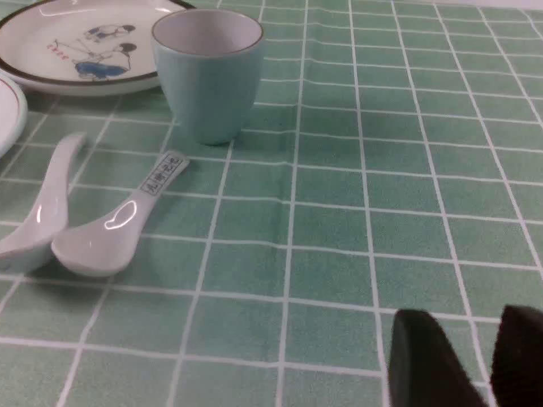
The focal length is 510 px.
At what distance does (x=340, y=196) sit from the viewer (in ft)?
1.126

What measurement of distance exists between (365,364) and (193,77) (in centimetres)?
20.1

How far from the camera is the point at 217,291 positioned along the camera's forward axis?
281 millimetres

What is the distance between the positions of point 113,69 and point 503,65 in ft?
1.176

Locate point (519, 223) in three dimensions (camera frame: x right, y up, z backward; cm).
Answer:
(16.0, -1.3, -33.0)

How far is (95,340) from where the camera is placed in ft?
0.841

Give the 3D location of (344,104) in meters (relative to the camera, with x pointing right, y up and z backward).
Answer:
(0.061, 0.082, -0.429)

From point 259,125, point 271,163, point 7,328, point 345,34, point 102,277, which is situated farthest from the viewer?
point 345,34

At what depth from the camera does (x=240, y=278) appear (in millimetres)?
288

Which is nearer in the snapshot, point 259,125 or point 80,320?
point 80,320

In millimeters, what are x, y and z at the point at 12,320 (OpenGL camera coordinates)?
(-132, -60, -263)

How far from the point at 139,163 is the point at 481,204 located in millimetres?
236

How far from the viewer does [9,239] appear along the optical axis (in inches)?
11.41

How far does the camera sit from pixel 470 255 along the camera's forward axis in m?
0.307

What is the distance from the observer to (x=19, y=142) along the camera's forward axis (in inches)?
14.77

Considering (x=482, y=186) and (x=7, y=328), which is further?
(x=482, y=186)

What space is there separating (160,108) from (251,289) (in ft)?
0.646

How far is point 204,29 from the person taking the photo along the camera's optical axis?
36.8cm

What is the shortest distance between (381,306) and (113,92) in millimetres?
260

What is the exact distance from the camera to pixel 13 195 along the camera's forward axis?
0.333m

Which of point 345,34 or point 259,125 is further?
point 345,34

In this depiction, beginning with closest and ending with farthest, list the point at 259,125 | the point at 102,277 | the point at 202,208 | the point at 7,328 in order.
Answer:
the point at 7,328 → the point at 102,277 → the point at 202,208 → the point at 259,125

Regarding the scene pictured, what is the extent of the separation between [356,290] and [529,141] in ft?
0.702
